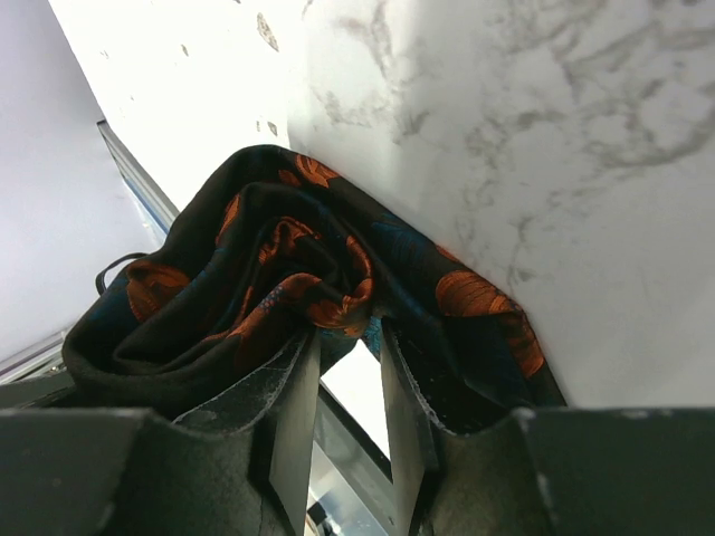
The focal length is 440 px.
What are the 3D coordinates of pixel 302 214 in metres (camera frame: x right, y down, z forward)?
(-0.017, -0.017, 0.136)

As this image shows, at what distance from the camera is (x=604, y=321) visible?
81mm

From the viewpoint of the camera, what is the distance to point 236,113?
0.17 metres

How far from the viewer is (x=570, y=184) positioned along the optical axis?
2.86 inches

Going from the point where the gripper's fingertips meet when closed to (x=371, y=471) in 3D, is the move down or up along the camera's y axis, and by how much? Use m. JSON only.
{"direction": "down", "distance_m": 0.119}

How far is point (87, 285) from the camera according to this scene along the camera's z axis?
25.03 inches

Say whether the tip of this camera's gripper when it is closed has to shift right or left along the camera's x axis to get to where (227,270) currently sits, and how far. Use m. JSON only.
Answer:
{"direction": "left", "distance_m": 0.034}

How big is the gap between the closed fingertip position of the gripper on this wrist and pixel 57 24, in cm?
48.2

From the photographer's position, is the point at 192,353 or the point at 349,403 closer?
the point at 192,353

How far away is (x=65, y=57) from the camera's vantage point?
1.472 feet

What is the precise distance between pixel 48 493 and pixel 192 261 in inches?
3.93

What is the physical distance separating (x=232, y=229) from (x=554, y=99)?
0.09 m

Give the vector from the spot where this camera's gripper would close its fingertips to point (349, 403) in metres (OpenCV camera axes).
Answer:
(-0.002, 0.060, 0.112)

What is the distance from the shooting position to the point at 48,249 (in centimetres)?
56.3

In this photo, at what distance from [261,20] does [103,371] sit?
0.330 feet

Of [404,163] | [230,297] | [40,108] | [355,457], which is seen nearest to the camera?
[404,163]

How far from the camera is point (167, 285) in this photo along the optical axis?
0.12m

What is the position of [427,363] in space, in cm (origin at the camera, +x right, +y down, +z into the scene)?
(1.7, 2.2, 10.3)

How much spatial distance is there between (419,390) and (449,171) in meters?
0.05

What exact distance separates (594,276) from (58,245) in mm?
656

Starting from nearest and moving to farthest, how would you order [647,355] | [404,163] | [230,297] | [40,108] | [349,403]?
1. [647,355]
2. [404,163]
3. [230,297]
4. [349,403]
5. [40,108]

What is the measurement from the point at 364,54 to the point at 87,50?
0.34 metres

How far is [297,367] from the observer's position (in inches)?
3.97

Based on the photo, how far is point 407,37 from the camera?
0.08 m

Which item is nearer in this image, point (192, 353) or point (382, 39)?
point (382, 39)

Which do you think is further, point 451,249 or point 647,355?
point 451,249

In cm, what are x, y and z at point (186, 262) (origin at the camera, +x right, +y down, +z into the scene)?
(-4.8, -0.2, 12.3)
